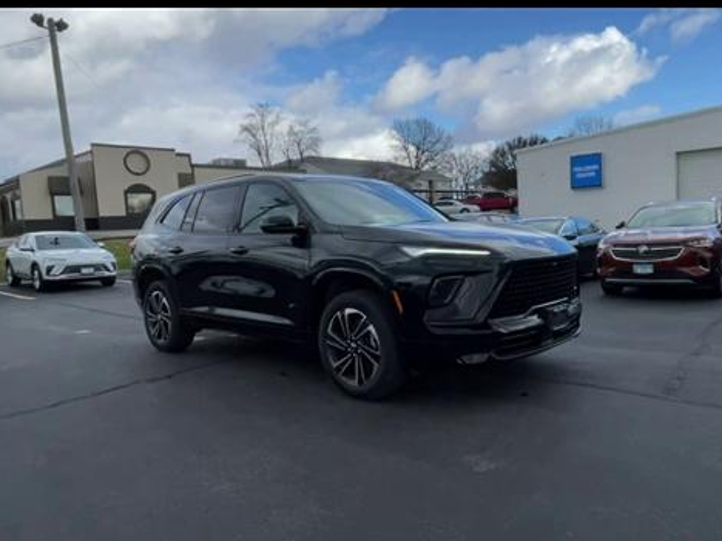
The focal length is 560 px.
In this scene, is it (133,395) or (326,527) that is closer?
(326,527)

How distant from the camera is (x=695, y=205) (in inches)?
381

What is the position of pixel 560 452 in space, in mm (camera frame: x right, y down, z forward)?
(1213, 1107, 3383)

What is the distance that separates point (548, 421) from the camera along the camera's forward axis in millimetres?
3885

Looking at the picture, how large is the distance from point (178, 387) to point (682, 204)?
8973mm

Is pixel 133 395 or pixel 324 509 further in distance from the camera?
pixel 133 395

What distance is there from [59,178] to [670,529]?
3850cm

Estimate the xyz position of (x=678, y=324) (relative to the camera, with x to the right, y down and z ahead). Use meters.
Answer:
(3.96, 0.68, 7.01)

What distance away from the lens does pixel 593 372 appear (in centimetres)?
506

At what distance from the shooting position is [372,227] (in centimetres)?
452

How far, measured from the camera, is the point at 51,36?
1902cm

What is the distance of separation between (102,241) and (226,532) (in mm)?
26490

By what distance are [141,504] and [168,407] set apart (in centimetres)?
167

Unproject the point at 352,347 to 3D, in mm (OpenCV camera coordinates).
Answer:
(-69, 617, 4450)

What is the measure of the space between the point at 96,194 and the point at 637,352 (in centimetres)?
3393

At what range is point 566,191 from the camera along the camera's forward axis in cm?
2356

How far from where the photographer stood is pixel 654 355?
18.3ft

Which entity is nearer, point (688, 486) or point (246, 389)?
point (688, 486)

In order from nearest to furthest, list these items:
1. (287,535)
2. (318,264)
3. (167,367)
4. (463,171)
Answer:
(287,535) → (318,264) → (167,367) → (463,171)

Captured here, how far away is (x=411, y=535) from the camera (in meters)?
2.54

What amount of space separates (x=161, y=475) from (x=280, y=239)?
233 centimetres

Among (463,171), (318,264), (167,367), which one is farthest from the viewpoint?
(463,171)

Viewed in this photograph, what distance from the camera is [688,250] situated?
8.40 meters
